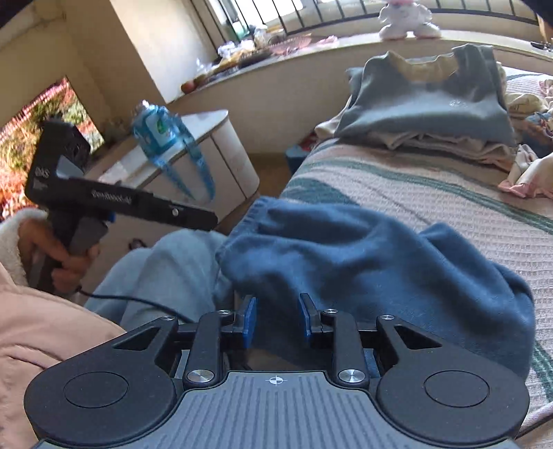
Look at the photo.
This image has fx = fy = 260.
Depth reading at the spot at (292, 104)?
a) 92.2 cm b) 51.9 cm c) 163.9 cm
a
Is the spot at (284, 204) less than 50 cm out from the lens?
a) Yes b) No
a
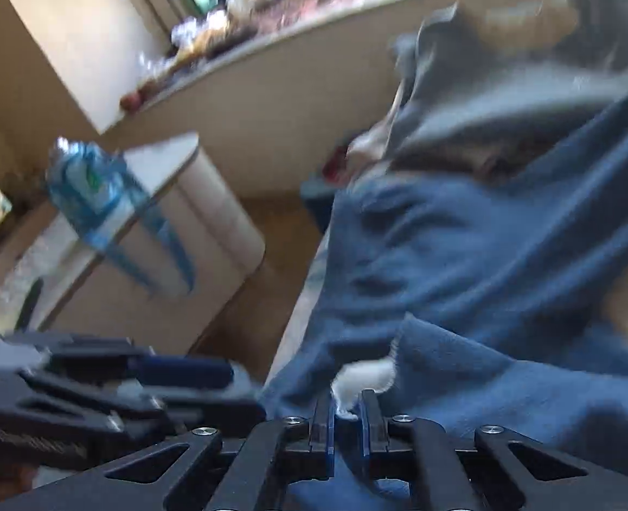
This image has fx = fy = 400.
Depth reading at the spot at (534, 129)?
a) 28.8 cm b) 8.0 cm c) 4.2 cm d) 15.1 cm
a
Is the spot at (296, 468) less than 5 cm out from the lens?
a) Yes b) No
b
